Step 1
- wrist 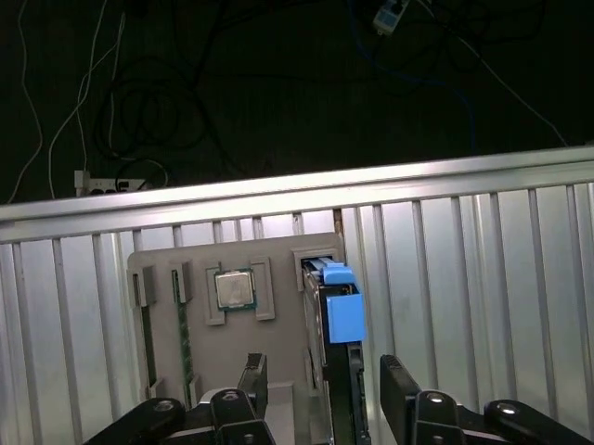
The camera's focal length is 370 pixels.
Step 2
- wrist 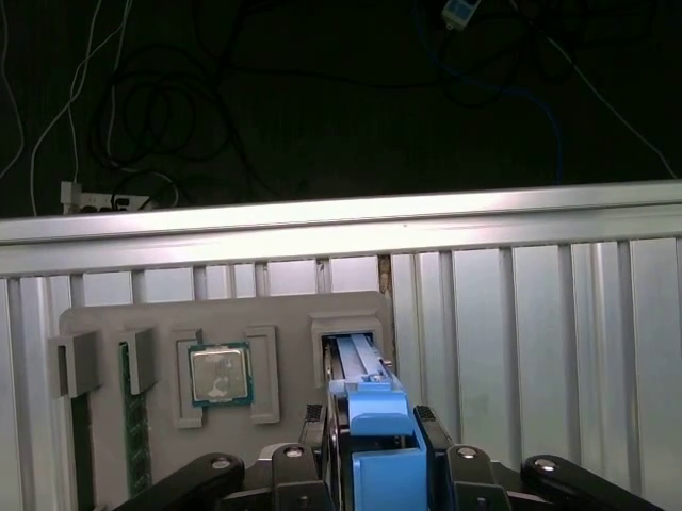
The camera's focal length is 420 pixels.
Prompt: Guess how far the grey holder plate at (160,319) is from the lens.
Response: 26.2 centimeters

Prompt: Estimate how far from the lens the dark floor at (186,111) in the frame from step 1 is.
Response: 119.1 centimeters

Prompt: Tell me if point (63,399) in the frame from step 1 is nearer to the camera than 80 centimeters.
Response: yes

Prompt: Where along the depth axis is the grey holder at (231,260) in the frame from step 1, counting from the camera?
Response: 35.3 centimeters

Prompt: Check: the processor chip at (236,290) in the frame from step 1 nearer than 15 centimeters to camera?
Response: no

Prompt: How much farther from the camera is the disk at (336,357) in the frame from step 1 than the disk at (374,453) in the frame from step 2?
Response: 9.4 centimeters

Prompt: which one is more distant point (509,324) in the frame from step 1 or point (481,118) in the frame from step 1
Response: point (481,118) in the frame from step 1

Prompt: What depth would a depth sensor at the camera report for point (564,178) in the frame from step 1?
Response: 37.0 centimeters

